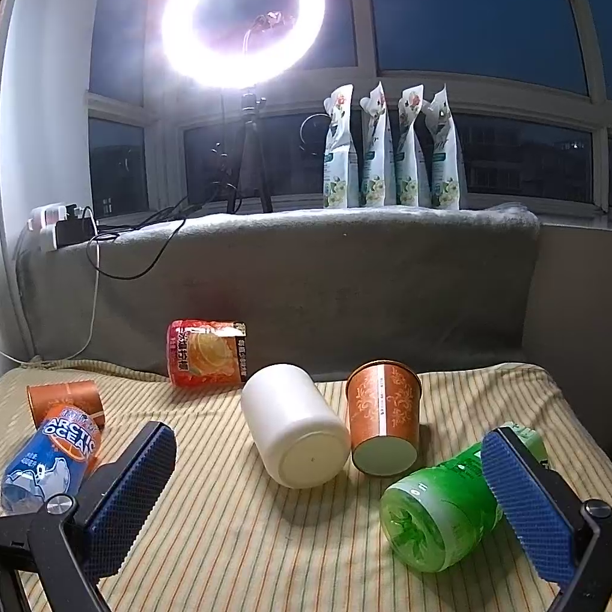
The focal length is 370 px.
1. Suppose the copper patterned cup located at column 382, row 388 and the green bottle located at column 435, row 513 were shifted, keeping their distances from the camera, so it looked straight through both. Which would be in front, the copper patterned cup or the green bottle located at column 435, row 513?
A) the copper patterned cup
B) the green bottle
B
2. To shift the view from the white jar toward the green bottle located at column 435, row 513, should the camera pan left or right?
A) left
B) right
B
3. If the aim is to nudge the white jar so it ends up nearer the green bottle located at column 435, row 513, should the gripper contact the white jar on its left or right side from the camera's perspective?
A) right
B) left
B
